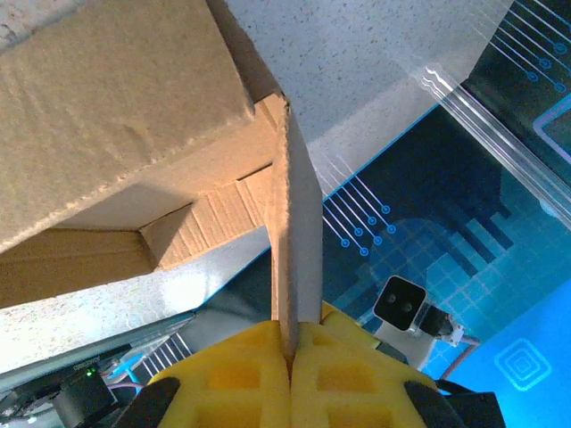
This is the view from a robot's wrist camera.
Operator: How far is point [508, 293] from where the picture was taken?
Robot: 66.6cm
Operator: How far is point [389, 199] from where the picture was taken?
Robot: 73.2cm
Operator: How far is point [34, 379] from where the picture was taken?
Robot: 40.2cm
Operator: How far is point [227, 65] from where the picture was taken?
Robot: 10.4cm
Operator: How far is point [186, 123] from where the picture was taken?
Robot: 10.7cm
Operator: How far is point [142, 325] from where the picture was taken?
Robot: 53.6cm
